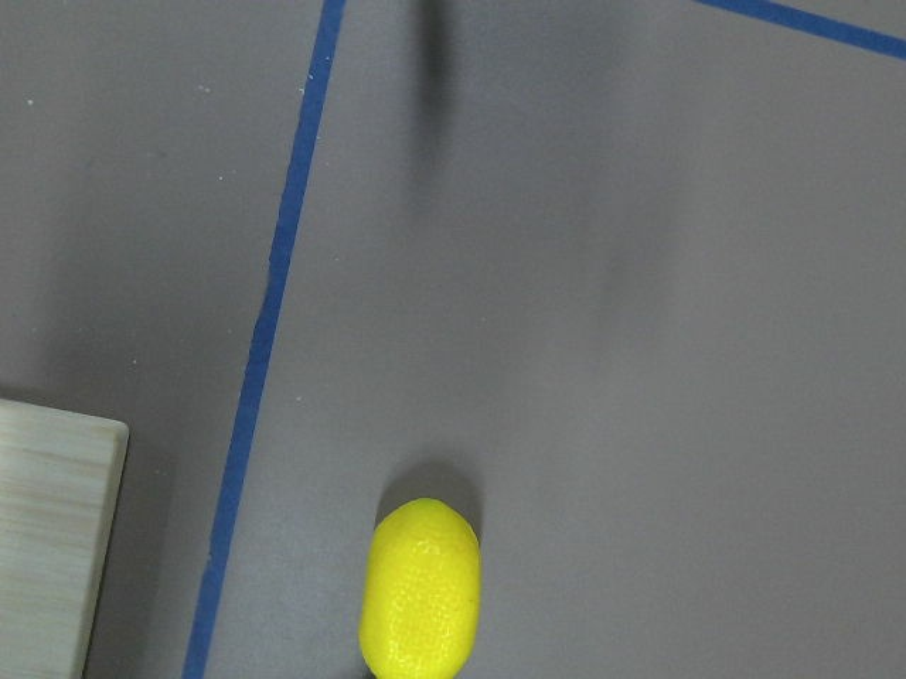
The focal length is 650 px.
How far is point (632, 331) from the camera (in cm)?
32.3
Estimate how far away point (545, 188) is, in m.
0.318
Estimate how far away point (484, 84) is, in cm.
31.4
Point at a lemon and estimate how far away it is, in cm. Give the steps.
Location: (422, 580)
Edge pixels: (366, 586), (479, 592)
Apparent size = sqrt((479 - 366)**2 + (592 - 586)**2) = 113 px
True size ~ 4.9 cm
Distance from the camera = focal length * true size / apparent size = 650 * 4.9 / 113 = 28.2 cm
